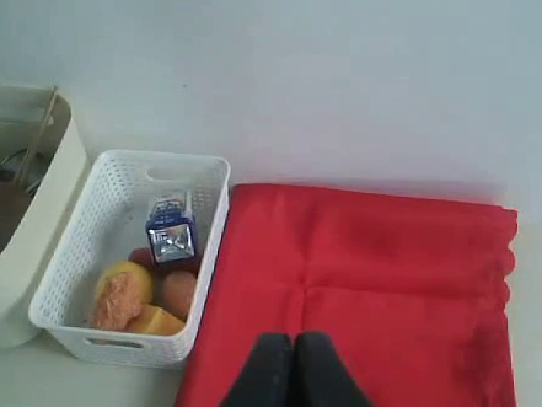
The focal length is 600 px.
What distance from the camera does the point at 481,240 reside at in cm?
61.7

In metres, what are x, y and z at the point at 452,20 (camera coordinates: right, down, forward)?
(0.147, -0.148, 0.488)

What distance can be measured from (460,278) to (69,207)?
0.408 metres

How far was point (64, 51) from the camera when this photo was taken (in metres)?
0.601

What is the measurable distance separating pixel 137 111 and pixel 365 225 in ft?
0.894

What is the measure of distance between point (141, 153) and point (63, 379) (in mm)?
242

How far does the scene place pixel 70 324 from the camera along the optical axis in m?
0.615

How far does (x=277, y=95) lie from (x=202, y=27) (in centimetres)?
9.6

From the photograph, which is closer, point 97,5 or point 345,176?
point 97,5

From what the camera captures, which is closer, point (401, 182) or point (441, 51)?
point (441, 51)

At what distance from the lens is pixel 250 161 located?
68.0 centimetres

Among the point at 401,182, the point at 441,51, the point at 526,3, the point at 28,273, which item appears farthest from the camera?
the point at 401,182

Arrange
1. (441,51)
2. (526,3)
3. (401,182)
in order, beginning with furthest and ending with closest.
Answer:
(401,182), (441,51), (526,3)

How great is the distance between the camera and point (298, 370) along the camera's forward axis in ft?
0.324

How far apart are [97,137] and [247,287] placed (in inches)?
9.75

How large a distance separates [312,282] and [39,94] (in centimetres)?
35.2

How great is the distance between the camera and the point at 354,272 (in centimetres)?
63.2

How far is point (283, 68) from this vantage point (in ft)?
1.845

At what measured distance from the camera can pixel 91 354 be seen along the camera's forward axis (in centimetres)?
58.9

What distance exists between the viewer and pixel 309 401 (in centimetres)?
9.0

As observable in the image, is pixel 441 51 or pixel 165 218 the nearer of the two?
pixel 441 51

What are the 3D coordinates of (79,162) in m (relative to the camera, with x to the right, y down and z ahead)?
(-0.202, -0.043, 0.648)

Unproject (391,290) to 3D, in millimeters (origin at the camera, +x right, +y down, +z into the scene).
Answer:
(124, 90, 620)
